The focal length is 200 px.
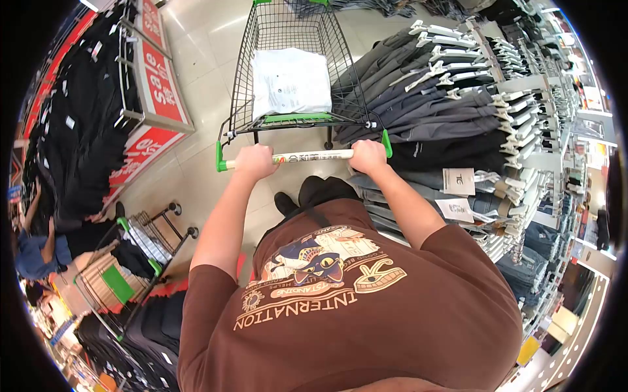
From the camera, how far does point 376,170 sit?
0.52 meters

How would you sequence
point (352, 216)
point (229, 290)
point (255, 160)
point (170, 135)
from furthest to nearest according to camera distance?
1. point (170, 135)
2. point (352, 216)
3. point (255, 160)
4. point (229, 290)

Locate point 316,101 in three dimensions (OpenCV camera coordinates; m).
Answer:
(0.004, -0.491, 0.922)

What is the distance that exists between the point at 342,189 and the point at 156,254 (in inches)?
39.30

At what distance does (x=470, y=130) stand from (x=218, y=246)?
2.057 feet

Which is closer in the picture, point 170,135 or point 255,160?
point 255,160

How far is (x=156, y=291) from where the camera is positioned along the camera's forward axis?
940 mm

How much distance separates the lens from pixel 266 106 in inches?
33.33

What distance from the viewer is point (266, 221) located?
53.95 inches

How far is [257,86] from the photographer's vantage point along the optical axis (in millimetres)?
818

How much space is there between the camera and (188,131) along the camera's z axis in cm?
105.8

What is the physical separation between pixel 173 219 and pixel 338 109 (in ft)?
4.47

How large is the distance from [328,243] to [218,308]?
0.23 meters

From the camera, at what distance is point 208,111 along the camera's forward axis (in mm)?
1295

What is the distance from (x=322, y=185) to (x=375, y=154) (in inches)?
9.89

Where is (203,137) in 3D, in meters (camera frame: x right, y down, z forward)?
(-0.871, -0.475, 1.323)

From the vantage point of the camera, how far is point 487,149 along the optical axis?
0.34m

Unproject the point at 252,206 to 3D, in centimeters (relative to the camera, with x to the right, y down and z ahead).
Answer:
(-44.3, 5.3, 136.0)

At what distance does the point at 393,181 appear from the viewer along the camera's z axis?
1.577 feet

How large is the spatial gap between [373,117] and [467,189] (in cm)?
44.3

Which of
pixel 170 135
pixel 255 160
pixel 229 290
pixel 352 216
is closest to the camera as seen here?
pixel 229 290

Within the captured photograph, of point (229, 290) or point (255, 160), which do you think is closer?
point (229, 290)
